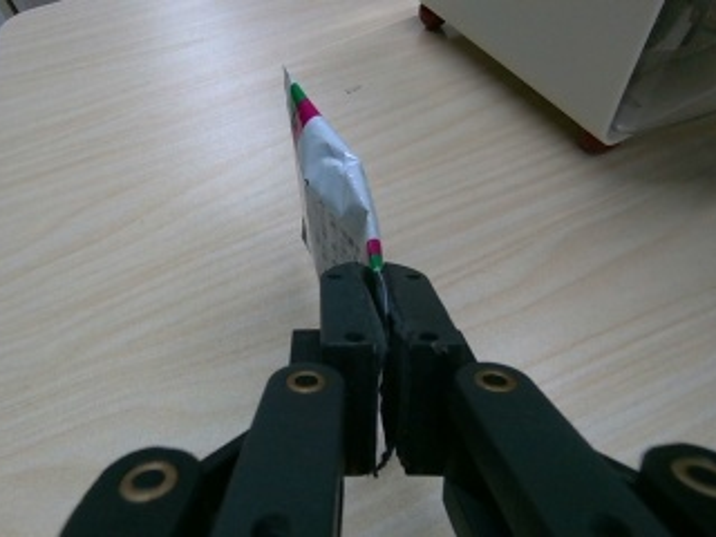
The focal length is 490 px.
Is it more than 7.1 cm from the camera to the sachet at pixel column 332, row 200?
yep

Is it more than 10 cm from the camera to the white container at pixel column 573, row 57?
yep

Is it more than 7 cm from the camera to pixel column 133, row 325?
yep

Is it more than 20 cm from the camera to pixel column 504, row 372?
nope

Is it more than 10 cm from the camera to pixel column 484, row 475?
nope

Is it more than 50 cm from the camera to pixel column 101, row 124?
nope

